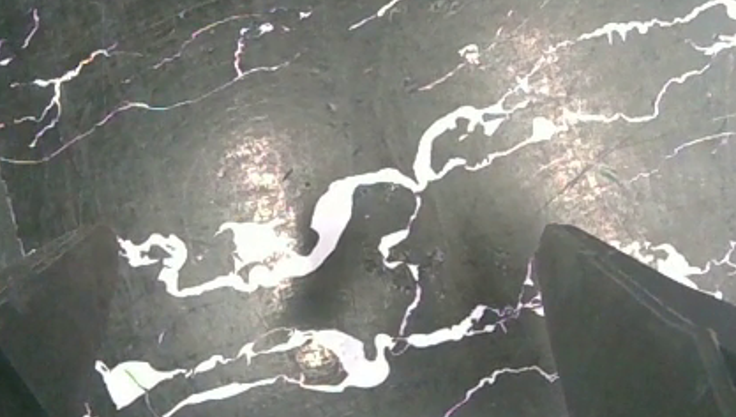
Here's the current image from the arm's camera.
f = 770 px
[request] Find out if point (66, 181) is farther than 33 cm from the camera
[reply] no
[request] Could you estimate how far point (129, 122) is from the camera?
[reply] about 25.1 cm
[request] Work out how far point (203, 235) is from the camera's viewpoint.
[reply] about 24.9 cm
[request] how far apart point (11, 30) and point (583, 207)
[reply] about 19.9 cm
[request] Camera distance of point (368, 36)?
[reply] about 24.1 cm
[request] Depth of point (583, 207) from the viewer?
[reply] about 23.6 cm
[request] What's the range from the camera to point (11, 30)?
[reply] about 25.5 cm
